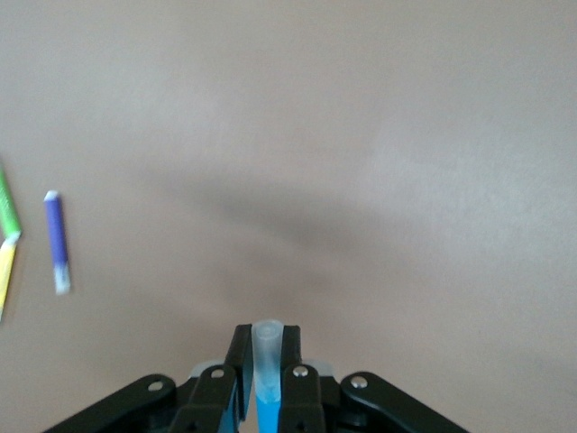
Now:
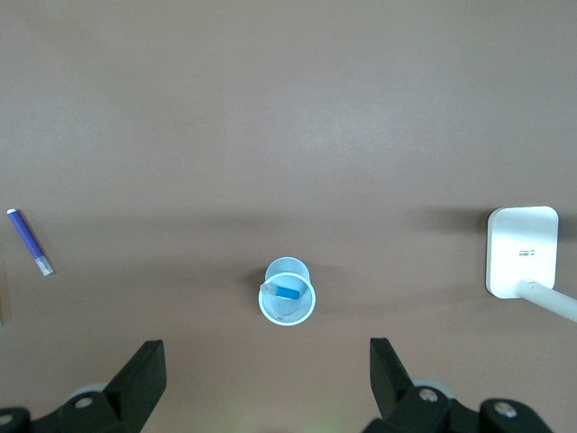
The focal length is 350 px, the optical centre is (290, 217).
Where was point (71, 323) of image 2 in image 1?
[66, 360]
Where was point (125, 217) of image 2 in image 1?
[174, 255]
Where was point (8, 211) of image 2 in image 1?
[48, 194]
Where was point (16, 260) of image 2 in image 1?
[37, 254]
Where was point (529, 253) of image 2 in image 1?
out of view
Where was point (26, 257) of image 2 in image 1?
[46, 257]
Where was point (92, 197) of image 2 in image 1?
[143, 210]
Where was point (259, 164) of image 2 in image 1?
[398, 253]
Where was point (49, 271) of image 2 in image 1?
[65, 284]
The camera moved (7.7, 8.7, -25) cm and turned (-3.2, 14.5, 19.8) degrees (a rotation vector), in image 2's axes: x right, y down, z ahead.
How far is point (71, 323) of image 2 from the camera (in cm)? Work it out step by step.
Same point in image 1: (66, 360)
Lens distortion: small
Corrected for the turn = (66, 360) rotated by (3.2, -14.5, -19.8) degrees = (2, 459)
Parallax in y = 459 - 323 = 136 px
Pixels from centre = 459 - 217 = 242 px
Depth = (focal length · move down - pixels from centre · move ahead) / parallax = (350 · 8.7 - 242 · (-25)) / 136 = (3045 - (-6050)) / 136 = 9095 / 136 = 66.9 cm
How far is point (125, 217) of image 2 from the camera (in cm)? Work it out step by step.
Same point in image 1: (174, 255)
Lens distortion: small
Corrected for the turn = (174, 255) rotated by (3.2, -14.5, -19.8) degrees = (87, 296)
Parallax in y = 296 - 217 = 79 px
Pixels from centre = 296 - 217 = 79 px
Depth = (focal length · move down - pixels from centre · move ahead) / parallax = (350 · 8.7 - 79 · (-25)) / 79 = (3045 - (-1975)) / 79 = 5020 / 79 = 63.5 cm
